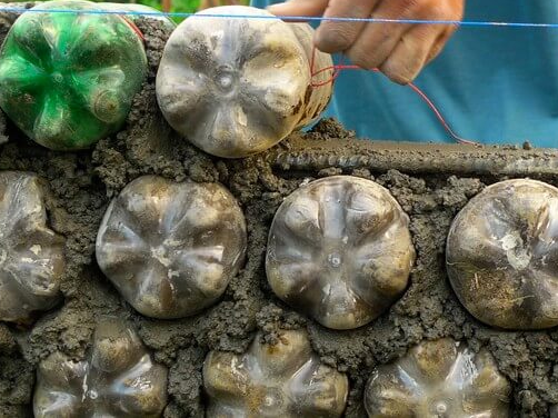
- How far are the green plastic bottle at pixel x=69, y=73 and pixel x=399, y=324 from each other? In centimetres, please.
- approx. 25.1 centimetres
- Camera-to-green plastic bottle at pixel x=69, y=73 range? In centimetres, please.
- approx. 78.5 centimetres
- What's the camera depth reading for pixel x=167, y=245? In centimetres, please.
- approx. 79.2 centimetres
